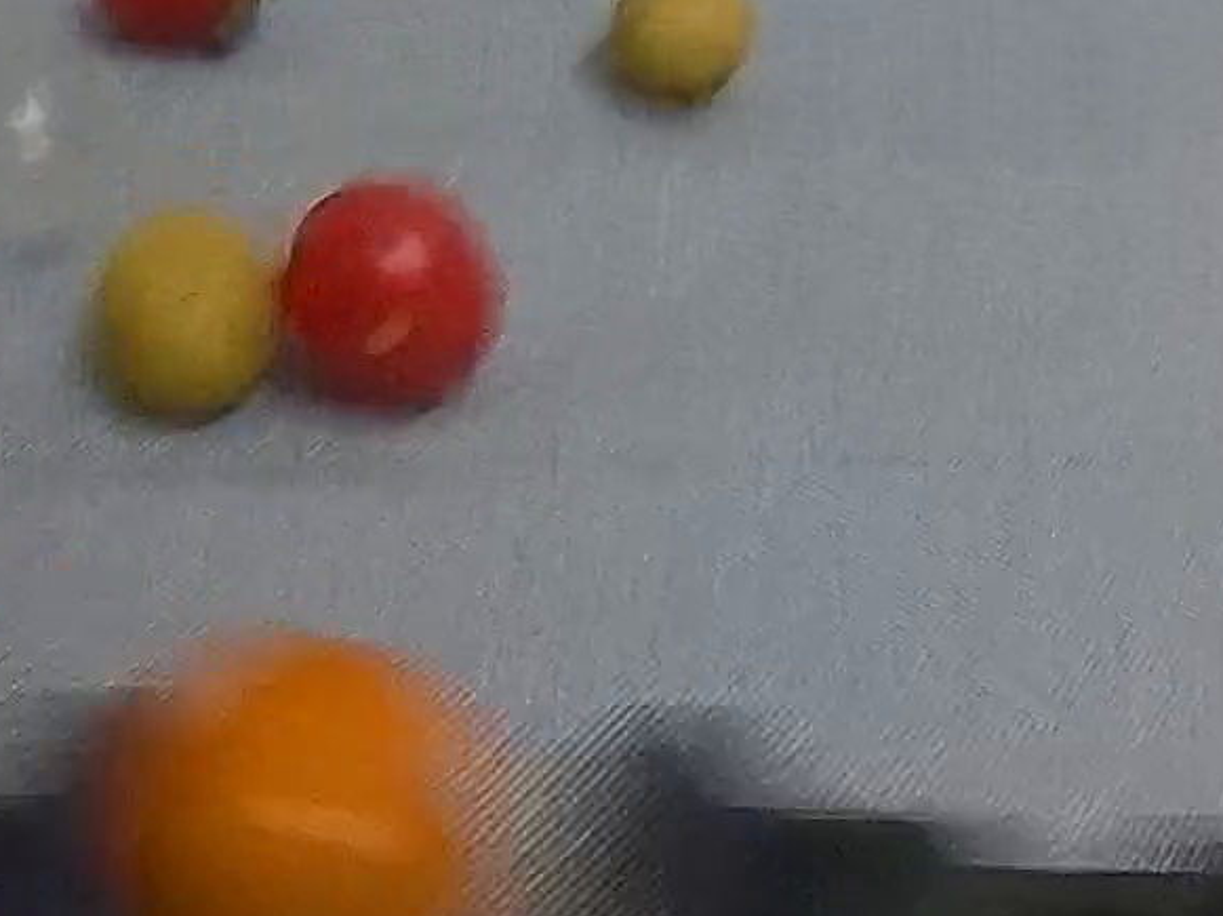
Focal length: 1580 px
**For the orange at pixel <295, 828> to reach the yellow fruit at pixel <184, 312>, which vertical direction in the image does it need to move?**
up

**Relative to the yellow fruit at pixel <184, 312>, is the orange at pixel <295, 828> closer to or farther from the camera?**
closer

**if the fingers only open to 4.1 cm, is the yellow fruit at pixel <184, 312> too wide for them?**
No.

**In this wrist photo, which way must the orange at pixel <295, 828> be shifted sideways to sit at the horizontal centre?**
right

